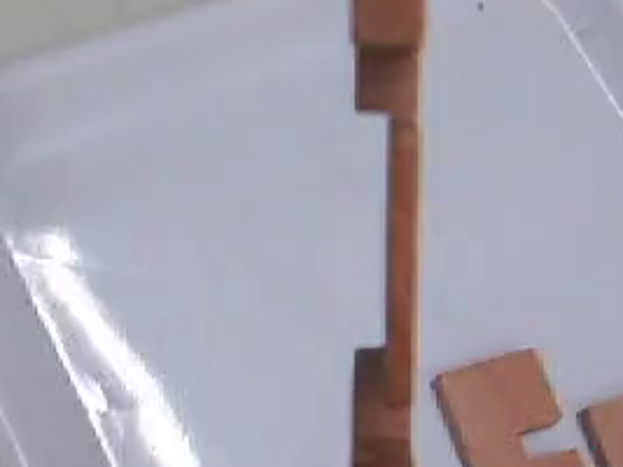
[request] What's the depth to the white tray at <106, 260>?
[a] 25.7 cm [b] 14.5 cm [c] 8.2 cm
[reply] a
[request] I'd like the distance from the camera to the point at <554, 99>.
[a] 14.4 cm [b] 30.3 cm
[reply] b
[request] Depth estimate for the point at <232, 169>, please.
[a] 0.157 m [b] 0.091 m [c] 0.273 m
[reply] c
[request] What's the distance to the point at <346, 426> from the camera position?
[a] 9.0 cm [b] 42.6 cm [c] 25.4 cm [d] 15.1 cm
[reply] c
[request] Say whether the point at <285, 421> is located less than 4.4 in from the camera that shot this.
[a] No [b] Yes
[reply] a
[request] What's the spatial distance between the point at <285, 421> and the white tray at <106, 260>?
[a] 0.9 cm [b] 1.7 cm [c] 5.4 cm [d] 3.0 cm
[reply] c
